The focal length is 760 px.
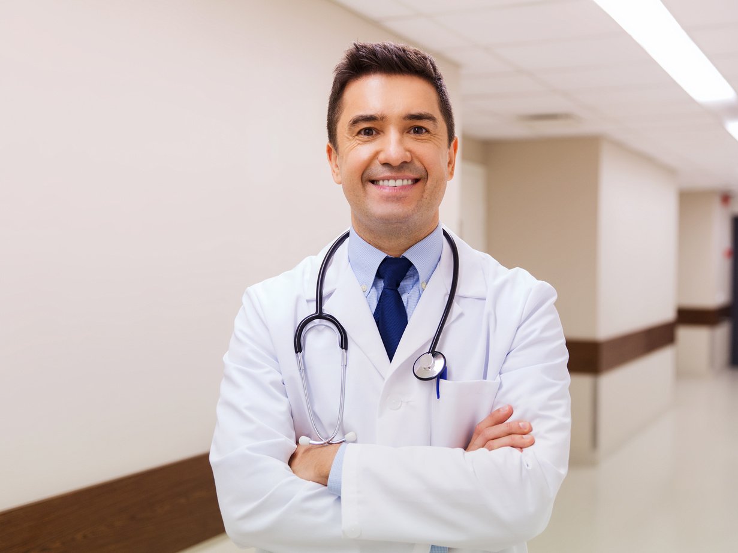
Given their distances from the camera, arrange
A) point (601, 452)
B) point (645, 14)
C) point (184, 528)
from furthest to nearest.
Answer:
point (601, 452) → point (645, 14) → point (184, 528)

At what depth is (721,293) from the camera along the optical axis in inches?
455

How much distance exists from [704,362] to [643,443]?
16.1ft

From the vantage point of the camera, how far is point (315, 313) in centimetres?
152

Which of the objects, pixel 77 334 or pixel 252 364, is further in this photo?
pixel 77 334

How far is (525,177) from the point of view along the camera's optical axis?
679 centimetres

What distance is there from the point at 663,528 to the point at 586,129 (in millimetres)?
3147

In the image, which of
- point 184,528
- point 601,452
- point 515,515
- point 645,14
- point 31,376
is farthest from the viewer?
point 601,452

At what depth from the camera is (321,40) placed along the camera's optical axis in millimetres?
3294

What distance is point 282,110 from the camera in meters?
3.09

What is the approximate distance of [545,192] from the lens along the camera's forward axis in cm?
668

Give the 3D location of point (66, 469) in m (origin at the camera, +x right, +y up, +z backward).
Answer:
(-0.91, -0.58, -2.28)

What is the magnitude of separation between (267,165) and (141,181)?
65 cm

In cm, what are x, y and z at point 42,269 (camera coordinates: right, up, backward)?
(-94, 2, -216)

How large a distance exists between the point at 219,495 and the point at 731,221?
39.8 ft

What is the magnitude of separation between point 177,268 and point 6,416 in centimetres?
78

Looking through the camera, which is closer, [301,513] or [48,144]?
[301,513]

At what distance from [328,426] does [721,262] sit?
11364mm

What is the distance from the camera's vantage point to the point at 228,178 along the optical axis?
2834 millimetres

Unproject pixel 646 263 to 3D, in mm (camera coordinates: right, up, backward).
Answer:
(2845, 129, -7838)

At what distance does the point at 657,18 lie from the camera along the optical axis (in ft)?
11.0

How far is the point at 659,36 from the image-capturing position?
3.62m

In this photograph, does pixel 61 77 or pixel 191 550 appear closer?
pixel 61 77
